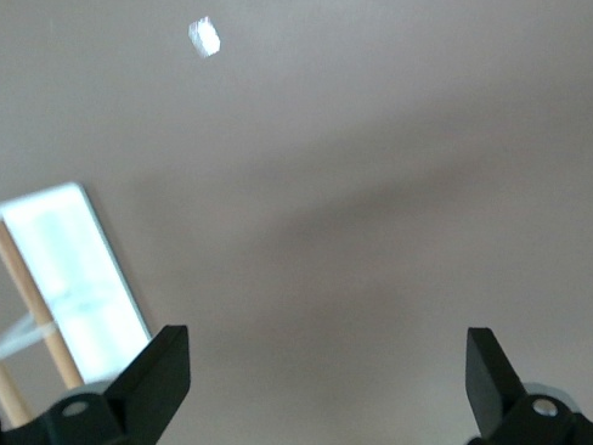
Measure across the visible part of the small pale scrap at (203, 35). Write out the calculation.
Actual span ~ 3.7 cm
Edge pixels: (197, 22), (212, 53)
Apparent span = sqrt((212 - 197)**2 + (53 - 22)**2) = 34 px
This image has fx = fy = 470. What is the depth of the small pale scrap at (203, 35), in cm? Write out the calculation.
Distance = focal length * actual span / apparent span = 470 * 3.7 / 34 = 51.1 cm
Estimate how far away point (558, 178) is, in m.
0.556
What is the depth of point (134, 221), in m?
0.553
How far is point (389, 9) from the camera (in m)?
0.510
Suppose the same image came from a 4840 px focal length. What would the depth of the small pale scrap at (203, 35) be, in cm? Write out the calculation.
Distance = focal length * actual span / apparent span = 4840 * 3.7 / 34 = 526.7 cm
